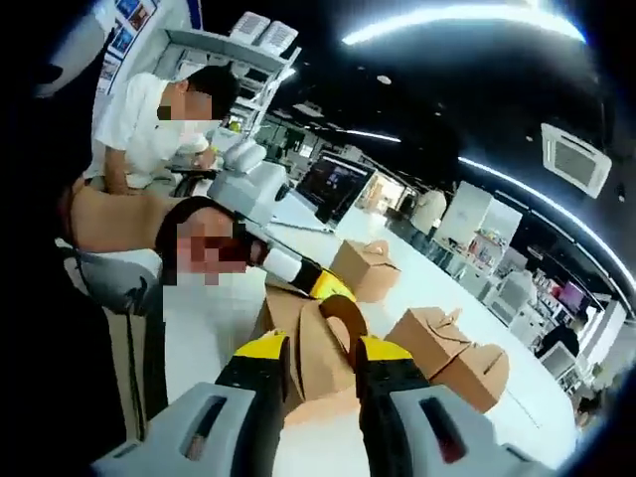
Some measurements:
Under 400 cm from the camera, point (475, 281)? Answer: yes
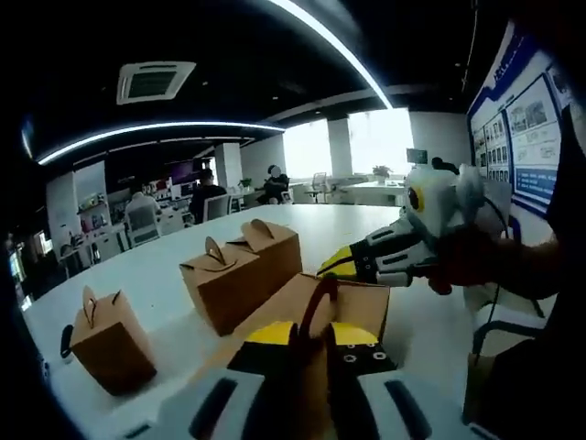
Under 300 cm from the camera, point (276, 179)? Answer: no
